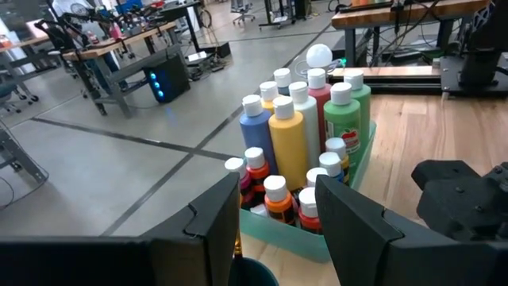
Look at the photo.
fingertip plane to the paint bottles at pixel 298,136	24.1 centimeters
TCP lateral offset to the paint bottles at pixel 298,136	4.7 centimeters right
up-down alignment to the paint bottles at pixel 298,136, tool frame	5.4 centimeters down
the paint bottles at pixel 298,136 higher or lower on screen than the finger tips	higher
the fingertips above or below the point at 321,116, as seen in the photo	below
